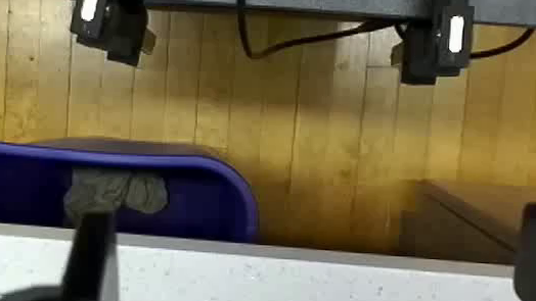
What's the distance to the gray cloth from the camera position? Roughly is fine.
The depth is 132 cm.
